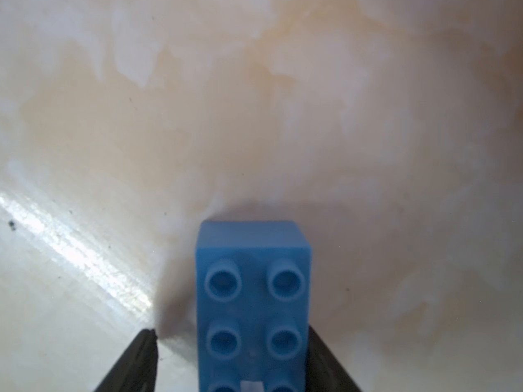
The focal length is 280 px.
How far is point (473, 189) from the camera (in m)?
0.090
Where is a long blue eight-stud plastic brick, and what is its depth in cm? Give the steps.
Location: (253, 258)
Opposite edges: (197, 331), (307, 331)
Size in the image = 307 - 197 = 110 px
Physical size ≈ 3.0 cm
Depth = focal length · physical size / size in the image = 280 · 3.0 / 110 = 7.6 cm
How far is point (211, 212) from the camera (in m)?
0.091
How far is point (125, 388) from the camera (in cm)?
7.3
